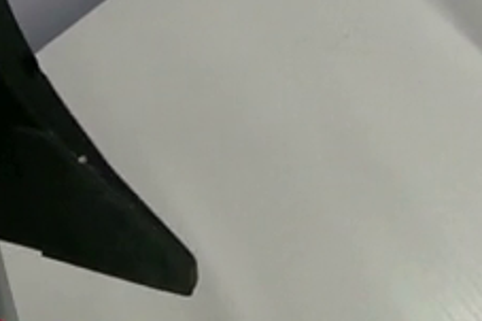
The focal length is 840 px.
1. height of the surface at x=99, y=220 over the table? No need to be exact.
Its height is 233 millimeters.
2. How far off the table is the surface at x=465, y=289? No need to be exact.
Its height is 0 millimeters.
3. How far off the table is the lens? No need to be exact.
It's 408 millimeters up.
